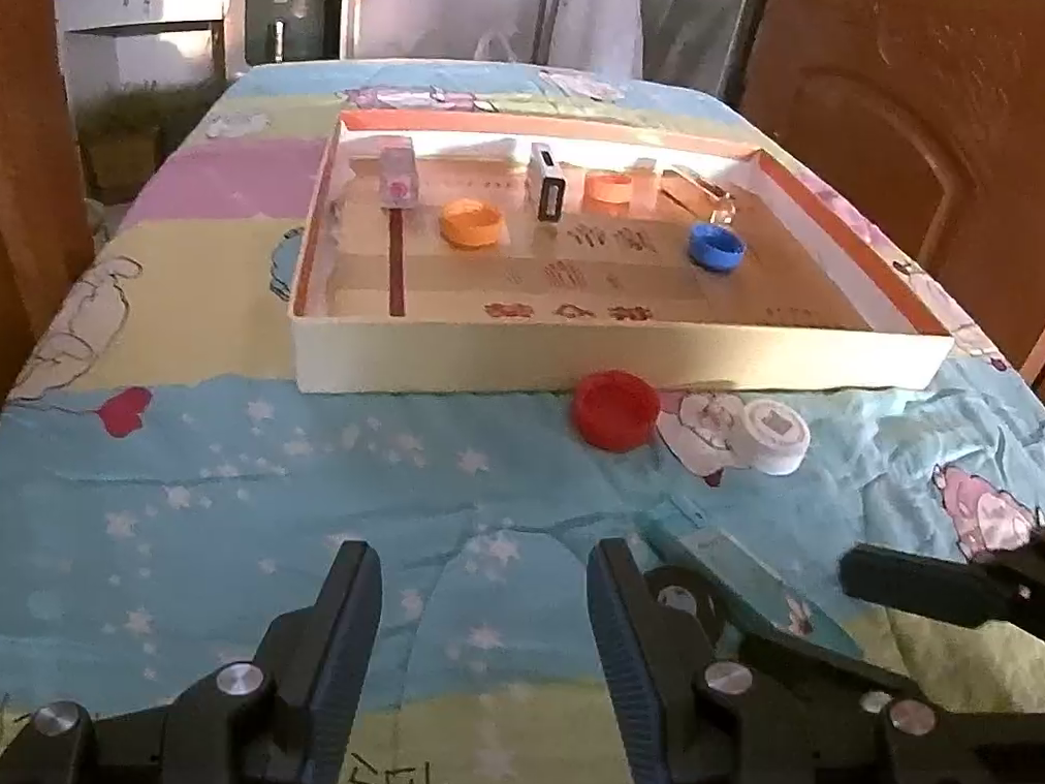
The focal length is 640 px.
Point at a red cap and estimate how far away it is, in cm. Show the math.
Location: (612, 410)
Endpoints: (574, 394), (653, 426)
Size in pixels = √((653 - 574)² + (426 - 394)²) = 85 px
True size ≈ 3.0 cm
Distance from the camera = focal length × true size / size in pixels = 640 × 3.0 / 85 = 22.6 cm
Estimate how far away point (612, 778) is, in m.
0.13
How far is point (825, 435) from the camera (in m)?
0.23
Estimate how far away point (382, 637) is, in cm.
15.7
